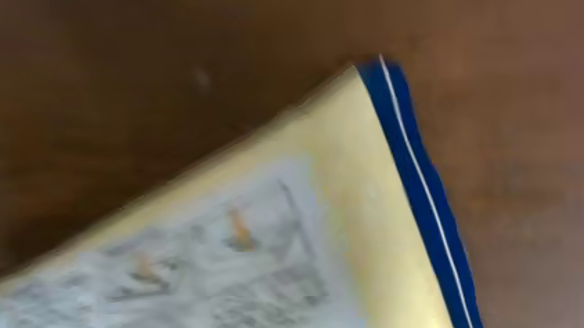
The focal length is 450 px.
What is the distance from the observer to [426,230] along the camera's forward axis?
11.4cm

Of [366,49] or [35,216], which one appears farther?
[35,216]

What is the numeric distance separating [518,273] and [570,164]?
3.0 cm

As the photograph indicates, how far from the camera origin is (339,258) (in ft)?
0.35

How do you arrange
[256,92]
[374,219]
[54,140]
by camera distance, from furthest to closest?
[54,140]
[256,92]
[374,219]

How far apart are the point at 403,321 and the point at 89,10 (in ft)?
0.46

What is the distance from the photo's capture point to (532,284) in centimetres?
11.8

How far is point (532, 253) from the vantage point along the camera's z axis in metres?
0.12

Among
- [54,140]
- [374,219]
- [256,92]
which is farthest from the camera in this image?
[54,140]

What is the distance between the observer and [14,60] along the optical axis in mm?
167

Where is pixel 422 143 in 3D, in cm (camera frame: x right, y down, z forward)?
(3.4, -0.5, 12.3)

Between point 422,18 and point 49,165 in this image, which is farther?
point 49,165

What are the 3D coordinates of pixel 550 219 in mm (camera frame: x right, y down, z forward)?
(63, 14, 115)

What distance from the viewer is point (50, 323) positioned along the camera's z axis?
12.0 centimetres

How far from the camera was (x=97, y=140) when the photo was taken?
0.16 meters

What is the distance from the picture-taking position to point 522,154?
11.6cm

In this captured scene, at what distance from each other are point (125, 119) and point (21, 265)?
0.09m

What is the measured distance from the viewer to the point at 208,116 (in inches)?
5.61

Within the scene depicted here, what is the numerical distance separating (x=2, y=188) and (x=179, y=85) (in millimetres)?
98

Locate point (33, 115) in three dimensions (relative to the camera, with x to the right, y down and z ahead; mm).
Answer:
(-100, -19, 167)

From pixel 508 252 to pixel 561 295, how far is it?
0.051ft

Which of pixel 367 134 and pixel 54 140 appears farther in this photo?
pixel 54 140
